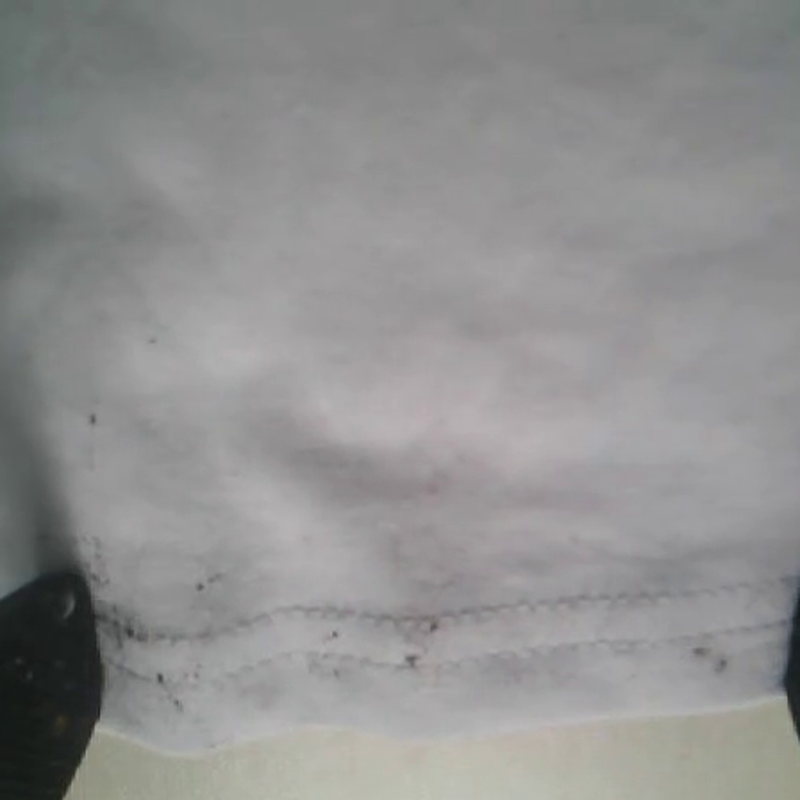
> Give the distance from the end effector fingertips to the stitched hem seen at 445,652.
The stitched hem seen at 445,652 is 0.4 cm away.
